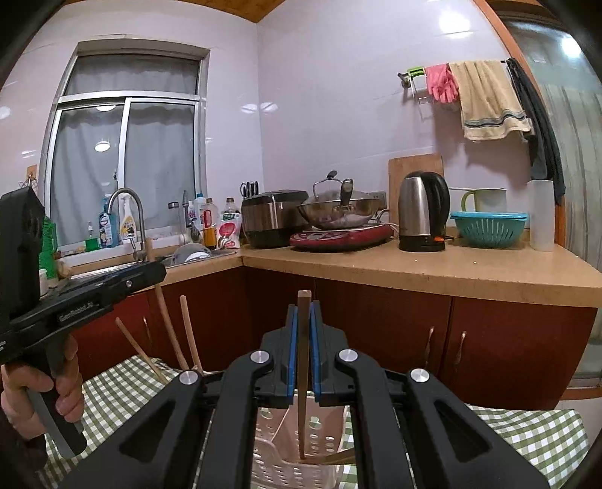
depth of the steel kettle located at [423, 211]: 57 cm
point [479, 182] camera depth: 68 cm
nearer to lens (the tan L-shaped countertop located at [433, 269] / the teal colander located at [489, 228]): the tan L-shaped countertop
depth order point [240, 66] vs point [489, 172] - farther: point [240, 66]
point [219, 65] depth value: 121 cm
point-to-point distance the tan L-shaped countertop located at [433, 269]–point [240, 66]: 193 cm
point [207, 202] depth value: 114 cm
